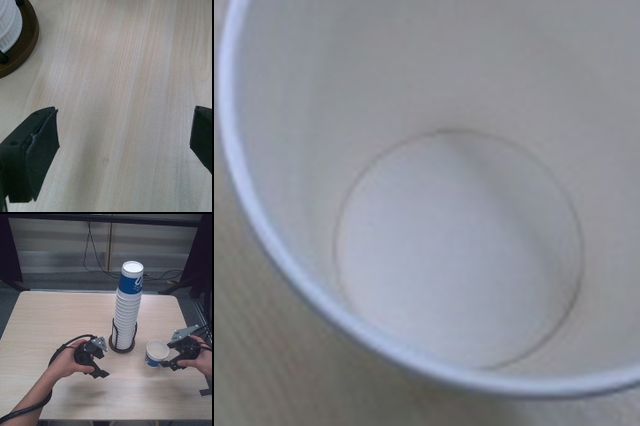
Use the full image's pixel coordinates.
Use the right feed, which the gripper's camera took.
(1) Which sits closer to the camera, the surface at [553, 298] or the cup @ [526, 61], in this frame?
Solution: The cup @ [526, 61].
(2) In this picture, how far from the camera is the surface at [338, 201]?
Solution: Around 17.8 centimeters.
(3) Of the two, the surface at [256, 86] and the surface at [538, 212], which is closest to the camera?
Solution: The surface at [256, 86].
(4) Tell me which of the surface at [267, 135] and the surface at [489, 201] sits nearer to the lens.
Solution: The surface at [267, 135].
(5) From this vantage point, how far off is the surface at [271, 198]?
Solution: Around 10.6 centimeters.
